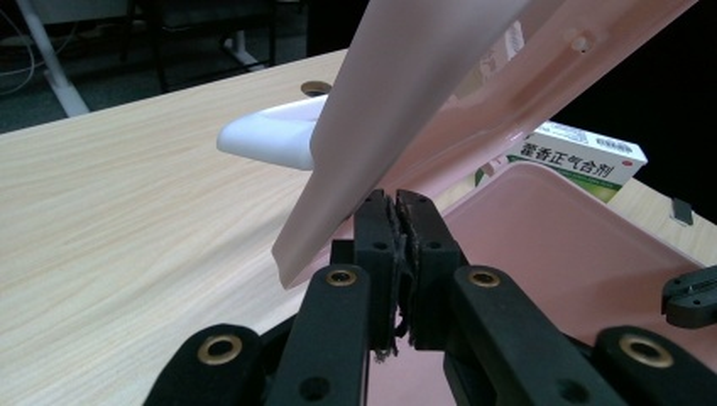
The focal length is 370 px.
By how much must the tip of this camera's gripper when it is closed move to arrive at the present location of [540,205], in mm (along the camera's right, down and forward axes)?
(127, -6, 162)

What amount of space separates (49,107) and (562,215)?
5.636ft

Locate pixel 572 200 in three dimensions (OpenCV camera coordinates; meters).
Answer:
(0.151, -0.002, 0.258)

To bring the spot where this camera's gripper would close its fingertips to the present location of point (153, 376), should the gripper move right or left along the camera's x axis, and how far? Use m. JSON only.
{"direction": "left", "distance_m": 0.149}

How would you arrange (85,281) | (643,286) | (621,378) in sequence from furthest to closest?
1. (85,281)
2. (643,286)
3. (621,378)

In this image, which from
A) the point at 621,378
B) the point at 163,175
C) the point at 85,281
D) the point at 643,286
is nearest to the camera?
the point at 621,378

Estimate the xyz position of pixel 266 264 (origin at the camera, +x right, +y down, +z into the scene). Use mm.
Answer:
(-80, 54, 320)

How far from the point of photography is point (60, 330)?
0.26m

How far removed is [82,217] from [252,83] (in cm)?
28.4

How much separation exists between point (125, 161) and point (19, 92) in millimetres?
1482

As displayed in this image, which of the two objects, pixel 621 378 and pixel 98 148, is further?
pixel 98 148

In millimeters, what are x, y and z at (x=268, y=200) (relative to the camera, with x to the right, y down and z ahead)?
(-92, -3, 372)

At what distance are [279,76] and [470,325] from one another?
1.767 ft

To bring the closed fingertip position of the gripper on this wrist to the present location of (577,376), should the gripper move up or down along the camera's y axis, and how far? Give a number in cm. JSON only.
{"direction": "down", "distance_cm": 1.6}

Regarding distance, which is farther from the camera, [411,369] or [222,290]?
[222,290]

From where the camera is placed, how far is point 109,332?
0.855 ft

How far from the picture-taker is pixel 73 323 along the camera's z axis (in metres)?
0.26

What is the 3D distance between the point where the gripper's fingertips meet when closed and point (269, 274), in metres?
0.22

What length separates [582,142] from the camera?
14.58 inches

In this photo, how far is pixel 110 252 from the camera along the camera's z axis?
30.4cm

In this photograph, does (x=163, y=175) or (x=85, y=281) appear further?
(x=163, y=175)

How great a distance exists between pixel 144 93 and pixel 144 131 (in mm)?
1307

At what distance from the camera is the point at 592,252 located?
26.1 centimetres

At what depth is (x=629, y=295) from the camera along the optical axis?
0.25 metres

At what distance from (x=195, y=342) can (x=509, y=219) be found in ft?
0.91

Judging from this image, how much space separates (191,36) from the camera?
1.14 m

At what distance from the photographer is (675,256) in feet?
0.74
